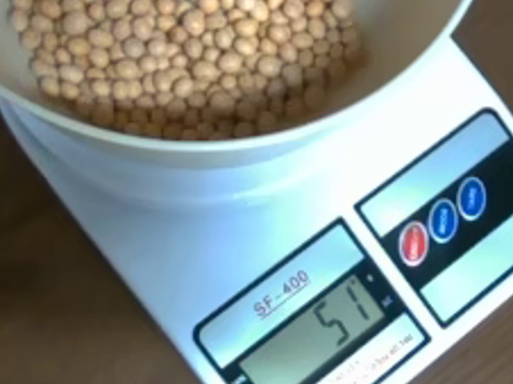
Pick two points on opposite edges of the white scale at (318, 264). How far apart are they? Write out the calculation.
Actual size ≈ 14.9 cm
Opposite edges: (139, 296), (457, 50)
Apparent size = sqrt((457 - 139)^2 + (296 - 50)^2) = 402 px
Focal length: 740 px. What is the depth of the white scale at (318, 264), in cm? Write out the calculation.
Depth = focal length * actual size / apparent size = 740 * 14.9 / 402 = 27.4 cm
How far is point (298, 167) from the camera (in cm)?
25.6
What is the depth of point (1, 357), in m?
0.260
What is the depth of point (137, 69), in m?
0.235
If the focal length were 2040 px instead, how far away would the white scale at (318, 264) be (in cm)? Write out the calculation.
Depth = focal length * actual size / apparent size = 2040 * 14.9 / 402 = 75.6 cm
